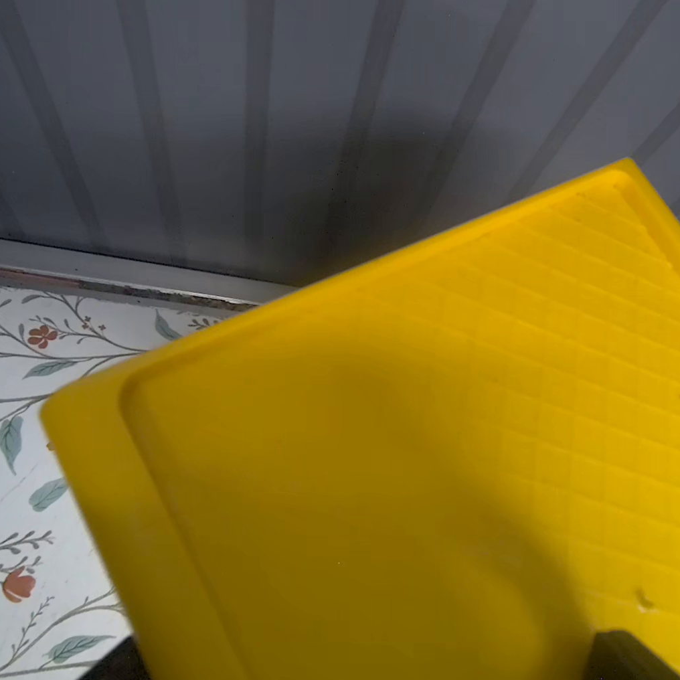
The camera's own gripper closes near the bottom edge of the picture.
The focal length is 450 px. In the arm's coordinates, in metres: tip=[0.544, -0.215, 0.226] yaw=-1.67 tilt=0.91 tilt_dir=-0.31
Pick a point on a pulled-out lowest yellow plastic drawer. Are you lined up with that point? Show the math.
Pulled-out lowest yellow plastic drawer: pixel (498, 449)
Going straight down, the gripper lands at: (370, 655)
Error right in the picture ≈ 0.028 m
Error up in the picture ≈ 0.041 m
Picture right, in the arm's axes = (cos(yaw), sin(yaw)) = (cos(-1.67), sin(-1.67)) = (-0.099, -0.995)
Picture up, in the arm's axes = (-sin(yaw), cos(yaw)) = (0.995, -0.099)
Move = error right × picture right + error up × picture up = 0.028 × (-0.099, -0.995) + 0.041 × (0.995, -0.099) = (0.038, -0.032) m
Target = tip + move = (0.544, -0.215) + (0.038, -0.032) = (0.582, -0.247) m
Distance to move = √(0.038² + (-0.032)²) = 0.050 m
Lined up (within 0.02 m)? 0.050 ≥ 0.02, so no
